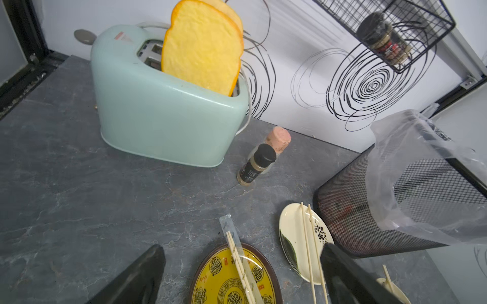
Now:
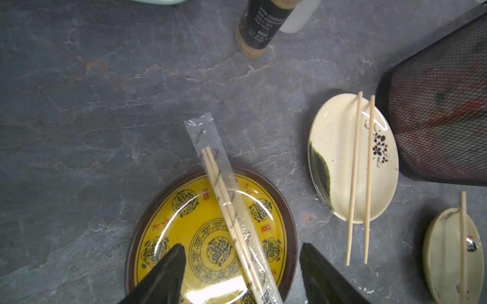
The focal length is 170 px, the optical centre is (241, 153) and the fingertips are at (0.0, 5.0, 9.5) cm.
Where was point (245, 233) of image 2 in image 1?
[251, 284]
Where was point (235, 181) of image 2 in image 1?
[242, 251]
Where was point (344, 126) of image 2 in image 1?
[298, 221]
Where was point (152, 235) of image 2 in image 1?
[198, 285]
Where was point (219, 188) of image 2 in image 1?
[235, 254]
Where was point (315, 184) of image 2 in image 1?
[287, 257]
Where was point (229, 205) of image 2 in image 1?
[240, 265]
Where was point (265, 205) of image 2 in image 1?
[259, 270]
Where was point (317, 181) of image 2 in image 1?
[288, 256]
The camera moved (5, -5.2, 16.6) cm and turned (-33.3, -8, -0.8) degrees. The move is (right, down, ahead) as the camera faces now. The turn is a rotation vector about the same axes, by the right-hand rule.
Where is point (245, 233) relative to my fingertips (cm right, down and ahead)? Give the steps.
Same point in image 1: (251, 284)
Lens distortion: small, but non-square pixels can throw off triangulation
Depth by eye ≈ 15.2 cm
Right of the camera ≈ 0.3 cm
Down from the camera ≈ 6.7 cm
Offset = (right, down, depth) - fingertips = (0.3, 6.7, 15.2) - (0.0, 5.0, 9.5) = (0.3, 1.7, 5.7) cm
Is that point where the fingertips would close? no
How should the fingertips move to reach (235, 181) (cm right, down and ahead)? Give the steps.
Same point in image 1: (242, 251)
Lens distortion: small, but non-square pixels can throw off triangulation
Depth by eye ≈ 15.5 cm
Right of the camera ≈ -0.6 cm
Down from the camera ≈ 2.4 cm
Offset = (right, down, depth) - fingertips = (-0.6, 2.4, 15.5) - (0.0, 5.0, 9.5) = (-0.6, -2.6, 6.0) cm
Is that point where the fingertips would close? no
